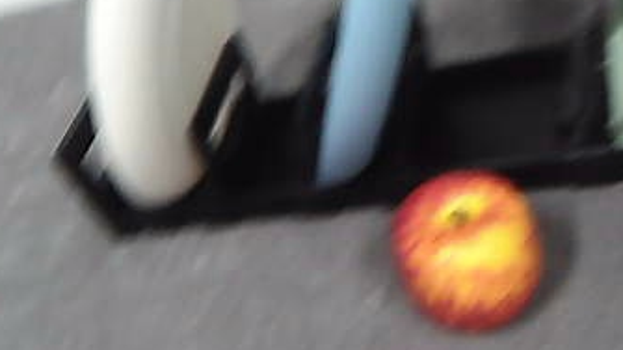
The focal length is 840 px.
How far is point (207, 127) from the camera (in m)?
0.522
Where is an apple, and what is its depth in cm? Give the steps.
Pixel: (463, 228)
Edge pixels: (441, 177), (499, 324)
Span in the image = √((499 - 441)² + (324 - 177)²) = 158 px
Real span ≈ 7.7 cm
Distance = focal length × real span / span in the image = 840 × 7.7 / 158 = 40.9 cm
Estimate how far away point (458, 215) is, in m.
0.396
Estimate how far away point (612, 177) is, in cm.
45.9
